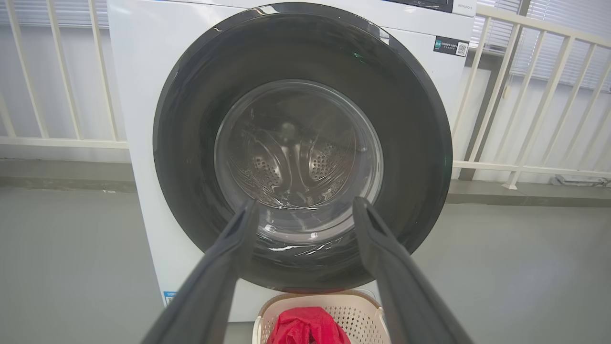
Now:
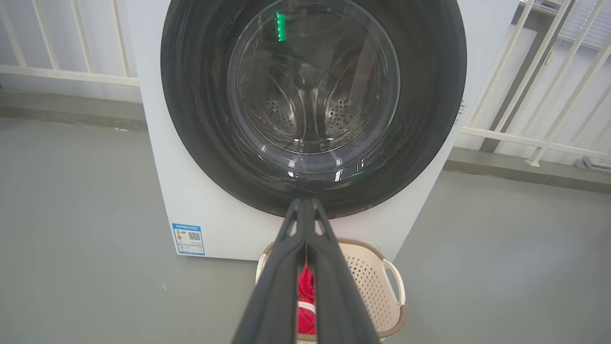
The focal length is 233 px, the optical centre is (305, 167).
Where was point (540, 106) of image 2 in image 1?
[506, 134]
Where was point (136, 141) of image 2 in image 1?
[124, 202]
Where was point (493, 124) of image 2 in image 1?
[467, 155]
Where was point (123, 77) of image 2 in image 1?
[112, 141]
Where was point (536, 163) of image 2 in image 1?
[513, 186]
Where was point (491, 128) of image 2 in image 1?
[465, 158]
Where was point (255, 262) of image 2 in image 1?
[250, 323]
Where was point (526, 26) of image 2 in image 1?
[480, 67]
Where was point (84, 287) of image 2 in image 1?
out of view
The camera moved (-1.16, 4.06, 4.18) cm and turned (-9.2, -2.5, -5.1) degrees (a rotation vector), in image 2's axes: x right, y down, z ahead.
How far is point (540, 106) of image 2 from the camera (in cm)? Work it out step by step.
Match in image 1: (506, 134)
Lens distortion: too large to triangulate
Estimated depth: about 133.3 cm
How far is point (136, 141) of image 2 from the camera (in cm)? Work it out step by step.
Match in image 1: (124, 202)
Lens distortion: small
With the camera's turn undone = (124, 202) rotated by (9.2, 2.5, 5.1) degrees = (140, 149)
Disparity in y = 149 - 141 = 8 px, too small to triangulate
Estimated depth: about 110.4 cm
